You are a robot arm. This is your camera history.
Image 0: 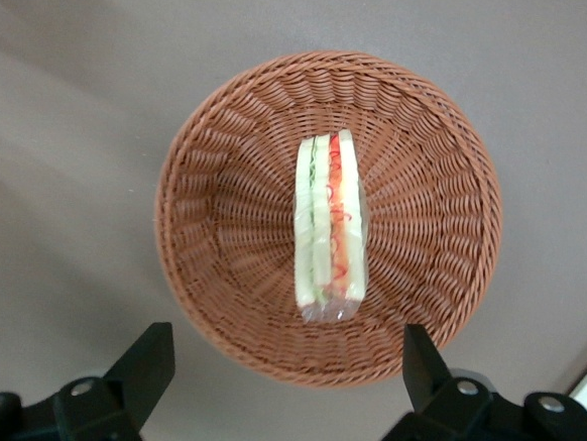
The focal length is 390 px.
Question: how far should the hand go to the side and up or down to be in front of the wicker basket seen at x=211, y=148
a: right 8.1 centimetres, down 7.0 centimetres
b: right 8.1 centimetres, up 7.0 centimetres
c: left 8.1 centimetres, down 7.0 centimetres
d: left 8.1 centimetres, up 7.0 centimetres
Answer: d

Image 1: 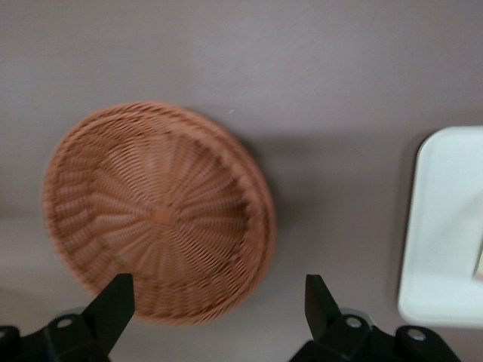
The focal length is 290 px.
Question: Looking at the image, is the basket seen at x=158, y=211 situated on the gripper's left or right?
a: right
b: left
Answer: b

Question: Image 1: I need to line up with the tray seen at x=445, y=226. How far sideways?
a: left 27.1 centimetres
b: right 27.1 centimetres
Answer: b

